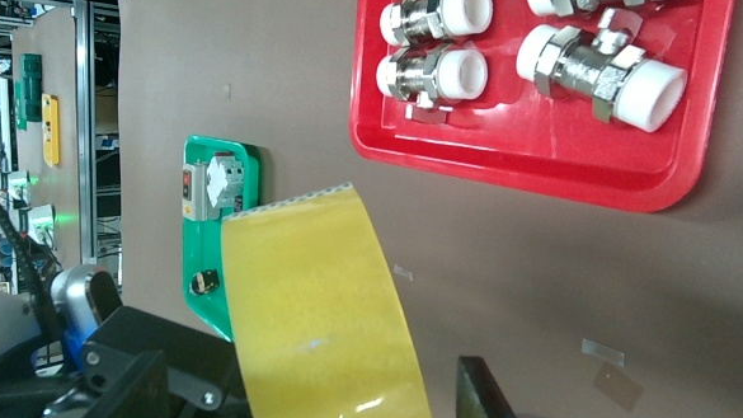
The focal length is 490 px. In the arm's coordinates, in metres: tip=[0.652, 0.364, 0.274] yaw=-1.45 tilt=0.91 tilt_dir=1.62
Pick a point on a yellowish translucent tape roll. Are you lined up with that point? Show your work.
Yellowish translucent tape roll: at (325, 351)
Going straight down, the gripper lands at: (317, 366)
Offset right in the image ≈ 0.006 m
Offset up in the image ≈ 0.007 m
Image right, in the arm's axes = (cos(yaw), sin(yaw)) = (cos(-1.45), sin(-1.45)) = (0.121, -0.993)
Image up, in the arm's axes = (-sin(yaw), cos(yaw)) = (0.993, 0.121)
Move = offset right * image right + offset up * image up = 0.006 * (0.121, -0.993) + 0.007 * (0.993, 0.121) = (0.008, -0.005) m
New position = tip + move = (0.652, 0.364) + (0.008, -0.005) = (0.660, 0.359) m
Length of the move = sqrt(0.008^2 + (-0.005)^2) = 0.009 m
Lined up (within 0.02 m)? 0.009 < 0.02, so yes
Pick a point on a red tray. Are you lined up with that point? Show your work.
Red tray: at (512, 137)
Going straight down, the gripper lands at: (317, 366)
Offset right in the image ≈ -0.105 m, after correcting for the viewing angle (in raw pixels, the point is right of the landing spot)
Offset up in the image ≈ 0.084 m
Image right, in the arm's axes = (cos(yaw), sin(yaw)) = (cos(-1.45), sin(-1.45)) = (0.121, -0.993)
Image up, in the arm's axes = (-sin(yaw), cos(yaw)) = (0.993, 0.121)
Move = offset right * image right + offset up * image up = -0.105 * (0.121, -0.993) + 0.084 * (0.993, 0.121) = (0.071, 0.114) m
New position = tip + move = (0.652, 0.364) + (0.071, 0.114) = (0.723, 0.478) m
Length of the move = sqrt(0.071^2 + 0.114^2) = 0.134 m
Lined up (within 0.02 m)? 0.134 >= 0.02, so no
